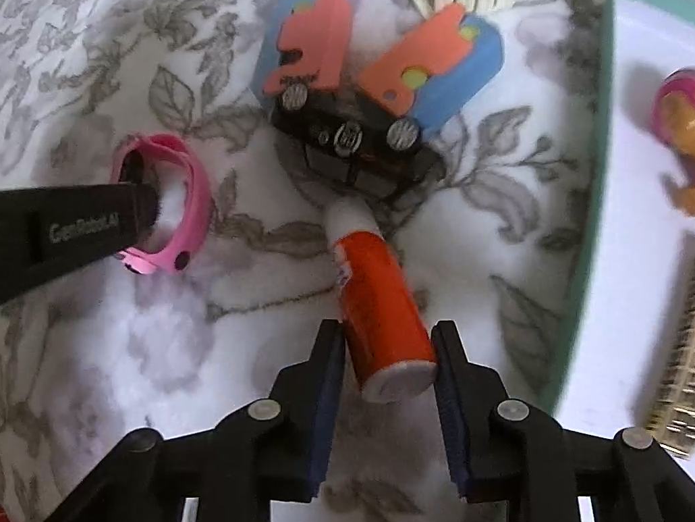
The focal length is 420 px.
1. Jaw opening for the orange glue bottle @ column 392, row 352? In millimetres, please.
20 millimetres
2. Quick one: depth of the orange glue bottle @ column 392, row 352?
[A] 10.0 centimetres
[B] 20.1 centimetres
[A] 10.0 centimetres
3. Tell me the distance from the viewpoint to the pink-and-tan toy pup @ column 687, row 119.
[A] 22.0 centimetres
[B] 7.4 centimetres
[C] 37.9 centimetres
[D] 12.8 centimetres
[D] 12.8 centimetres
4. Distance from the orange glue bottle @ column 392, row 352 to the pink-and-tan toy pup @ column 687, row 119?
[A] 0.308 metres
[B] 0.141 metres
[B] 0.141 metres
